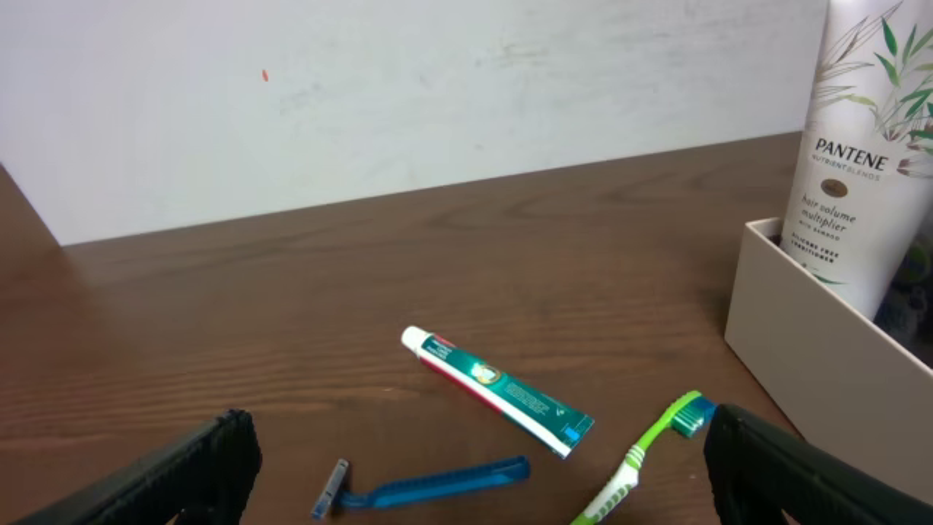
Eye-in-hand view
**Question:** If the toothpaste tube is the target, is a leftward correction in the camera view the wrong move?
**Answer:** Yes

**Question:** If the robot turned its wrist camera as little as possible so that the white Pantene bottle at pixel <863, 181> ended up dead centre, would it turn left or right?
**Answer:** Right

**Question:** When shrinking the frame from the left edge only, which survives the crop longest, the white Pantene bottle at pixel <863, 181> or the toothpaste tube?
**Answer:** The white Pantene bottle

